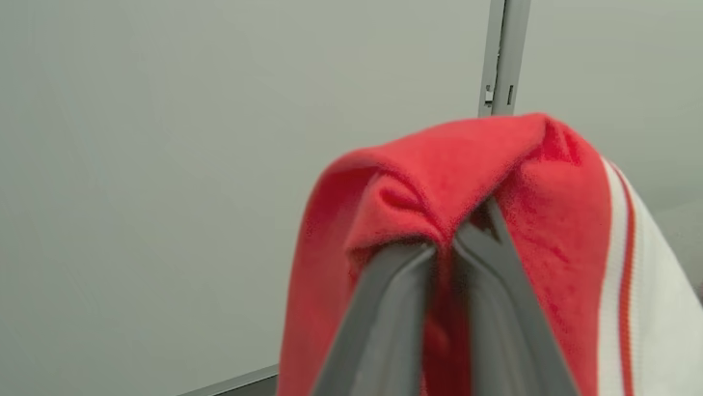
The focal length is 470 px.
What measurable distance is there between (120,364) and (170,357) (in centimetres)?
5.9

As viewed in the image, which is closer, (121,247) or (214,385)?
(121,247)

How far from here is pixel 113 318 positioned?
0.643m

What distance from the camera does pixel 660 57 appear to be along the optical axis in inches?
34.31

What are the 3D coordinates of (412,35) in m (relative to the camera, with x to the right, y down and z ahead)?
(0.086, -0.230, 0.644)

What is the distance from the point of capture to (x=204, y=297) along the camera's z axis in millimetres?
684

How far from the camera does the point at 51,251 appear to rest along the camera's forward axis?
580 mm

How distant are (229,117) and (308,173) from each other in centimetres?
13.0

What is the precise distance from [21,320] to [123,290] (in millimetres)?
105

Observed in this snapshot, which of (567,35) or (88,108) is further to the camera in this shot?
(567,35)

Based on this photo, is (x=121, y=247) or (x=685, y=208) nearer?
(x=121, y=247)

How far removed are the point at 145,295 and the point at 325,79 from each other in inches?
13.90

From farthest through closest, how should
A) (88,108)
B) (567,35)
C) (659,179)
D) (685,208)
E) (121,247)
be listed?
(659,179), (567,35), (685,208), (121,247), (88,108)

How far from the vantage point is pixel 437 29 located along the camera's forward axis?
0.655 meters

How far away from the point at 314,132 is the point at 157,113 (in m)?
0.188

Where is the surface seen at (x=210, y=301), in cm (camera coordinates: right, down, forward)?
(-18.4, 13.7, 68.9)

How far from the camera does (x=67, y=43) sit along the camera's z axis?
500 millimetres

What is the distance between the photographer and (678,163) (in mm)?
1047

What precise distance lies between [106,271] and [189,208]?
11.7 centimetres

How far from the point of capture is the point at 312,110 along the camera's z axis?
633 millimetres

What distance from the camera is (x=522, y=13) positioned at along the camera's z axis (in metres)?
0.701

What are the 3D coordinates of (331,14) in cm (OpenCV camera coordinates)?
(-2.5, -23.3, 58.7)

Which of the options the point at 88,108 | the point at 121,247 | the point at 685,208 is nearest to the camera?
the point at 88,108
